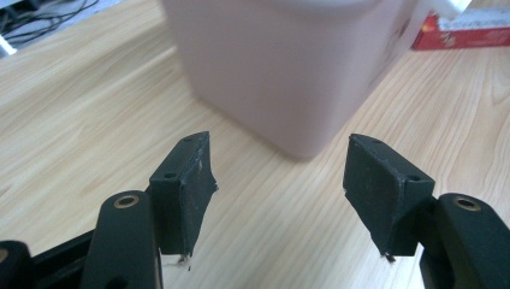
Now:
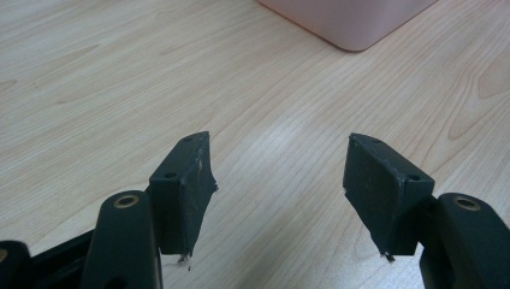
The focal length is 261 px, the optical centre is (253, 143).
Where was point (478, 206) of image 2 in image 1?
on the gripper
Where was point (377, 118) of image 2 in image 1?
[336, 263]
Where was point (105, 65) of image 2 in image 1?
[18, 219]
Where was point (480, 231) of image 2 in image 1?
on the gripper
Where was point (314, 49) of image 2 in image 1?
[261, 160]
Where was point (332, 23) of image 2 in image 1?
[276, 133]
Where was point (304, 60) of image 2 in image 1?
[250, 179]
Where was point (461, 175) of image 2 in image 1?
out of view
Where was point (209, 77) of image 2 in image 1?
hidden
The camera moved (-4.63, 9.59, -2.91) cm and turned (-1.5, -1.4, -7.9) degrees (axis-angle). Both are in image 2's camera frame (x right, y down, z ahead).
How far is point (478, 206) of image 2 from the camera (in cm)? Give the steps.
Match in image 1: it moves with the camera, so can't triangulate
Depth by eye ≈ 6.5 cm
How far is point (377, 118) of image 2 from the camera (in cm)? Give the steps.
Match in image 1: (336, 263)
Lens distortion: small
Corrected for the turn = (336, 263) rotated by (1.5, 1.4, 7.9) degrees = (325, 266)
Shift in y = 266 - 118 = 148 px
Pixels from centre = 266 - 143 = 123 px
Depth = (focal length · move down - pixels from centre · move ahead) / shift = (261 · 9.59 - 123 · (-2.91)) / 148 = (2502.99 - (-357.93)) / 148 = 2860.92 / 148 = 19.3 cm
